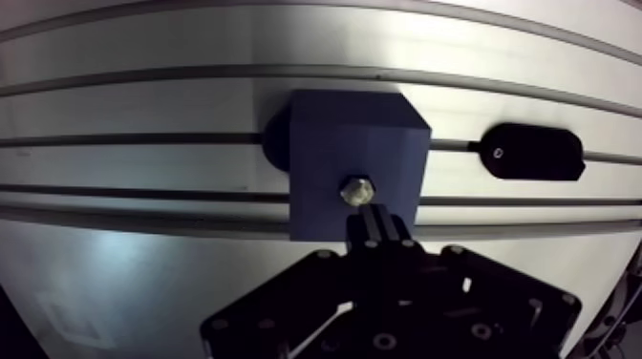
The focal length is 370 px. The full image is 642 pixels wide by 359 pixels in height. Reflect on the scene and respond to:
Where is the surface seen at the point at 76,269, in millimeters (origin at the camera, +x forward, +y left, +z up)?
(318, 239, -90)

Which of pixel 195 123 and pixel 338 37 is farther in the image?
pixel 195 123

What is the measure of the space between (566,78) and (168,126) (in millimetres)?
312

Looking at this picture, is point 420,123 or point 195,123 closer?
point 420,123

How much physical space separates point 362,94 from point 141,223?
0.695ft

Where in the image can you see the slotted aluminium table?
(144, 106)

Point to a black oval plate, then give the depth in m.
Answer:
(531,151), 0.244 m

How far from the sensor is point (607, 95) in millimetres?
233

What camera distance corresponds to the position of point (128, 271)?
315 millimetres

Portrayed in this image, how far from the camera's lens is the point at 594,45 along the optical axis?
0.220 meters

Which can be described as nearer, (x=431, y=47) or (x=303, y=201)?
(x=303, y=201)

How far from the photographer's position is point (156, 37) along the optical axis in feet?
0.731

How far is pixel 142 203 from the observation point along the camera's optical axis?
0.291 m

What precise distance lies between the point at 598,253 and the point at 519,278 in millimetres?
318

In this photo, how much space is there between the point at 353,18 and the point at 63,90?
22.7 cm

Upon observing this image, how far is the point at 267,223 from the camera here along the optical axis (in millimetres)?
299

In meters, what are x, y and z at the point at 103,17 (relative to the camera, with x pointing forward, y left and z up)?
(0.215, 0.147, 0.120)

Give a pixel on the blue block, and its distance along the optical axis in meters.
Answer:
(330, 143), 0.188 meters

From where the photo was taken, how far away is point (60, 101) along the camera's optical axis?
243mm

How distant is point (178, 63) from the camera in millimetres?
232
